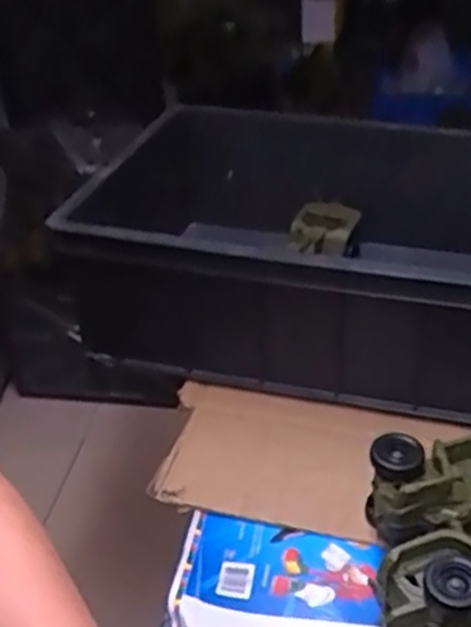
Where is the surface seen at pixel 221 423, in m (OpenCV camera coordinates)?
(-0.014, 0.109, 0.774)

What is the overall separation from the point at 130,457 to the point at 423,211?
1.017m

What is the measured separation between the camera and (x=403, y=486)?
1.994ft

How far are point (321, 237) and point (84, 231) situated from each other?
1.030ft

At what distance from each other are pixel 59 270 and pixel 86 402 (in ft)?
1.157

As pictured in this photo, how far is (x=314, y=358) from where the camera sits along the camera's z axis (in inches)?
30.37

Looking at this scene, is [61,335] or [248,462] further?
[61,335]

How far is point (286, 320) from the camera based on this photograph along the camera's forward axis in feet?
2.476

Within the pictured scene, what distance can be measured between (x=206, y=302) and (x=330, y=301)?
12.7 cm

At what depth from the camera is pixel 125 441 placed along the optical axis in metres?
1.786

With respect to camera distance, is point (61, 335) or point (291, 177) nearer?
point (291, 177)

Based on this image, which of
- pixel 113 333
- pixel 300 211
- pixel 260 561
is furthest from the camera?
pixel 300 211

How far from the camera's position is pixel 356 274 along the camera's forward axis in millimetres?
700

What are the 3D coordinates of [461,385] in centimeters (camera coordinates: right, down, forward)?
(21.6, 6.8, 73.6)

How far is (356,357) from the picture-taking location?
29.77 inches

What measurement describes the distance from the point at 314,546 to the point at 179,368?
0.857 ft

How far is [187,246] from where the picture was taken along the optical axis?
2.441ft

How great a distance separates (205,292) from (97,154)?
134.6 centimetres

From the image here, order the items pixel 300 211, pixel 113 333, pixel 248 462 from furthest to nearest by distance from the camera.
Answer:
pixel 300 211 → pixel 113 333 → pixel 248 462

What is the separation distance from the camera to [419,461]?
62.0 centimetres

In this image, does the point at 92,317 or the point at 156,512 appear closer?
the point at 92,317

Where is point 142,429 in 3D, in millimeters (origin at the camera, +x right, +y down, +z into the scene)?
(-210, 264, 1782)

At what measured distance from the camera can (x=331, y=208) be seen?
39.01 inches
